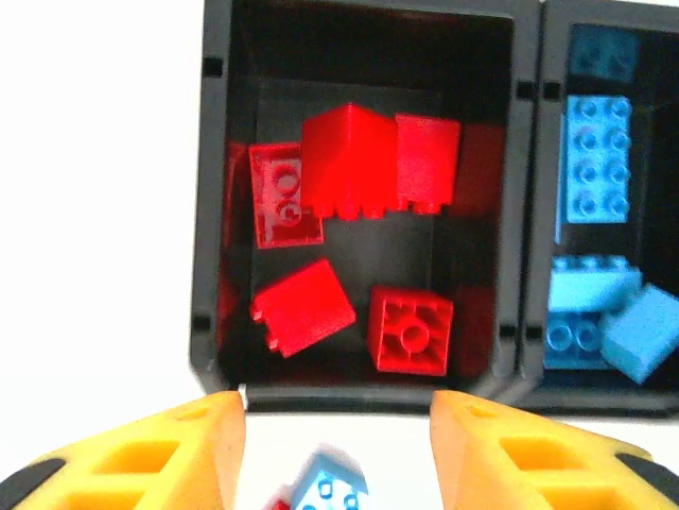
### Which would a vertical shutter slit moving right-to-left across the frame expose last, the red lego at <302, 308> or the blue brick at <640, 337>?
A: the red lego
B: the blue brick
A

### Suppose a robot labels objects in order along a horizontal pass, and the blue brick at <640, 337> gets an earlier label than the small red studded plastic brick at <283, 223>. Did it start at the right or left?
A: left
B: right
B

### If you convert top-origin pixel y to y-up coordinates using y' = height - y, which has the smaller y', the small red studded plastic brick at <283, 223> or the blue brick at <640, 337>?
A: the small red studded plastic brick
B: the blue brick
B

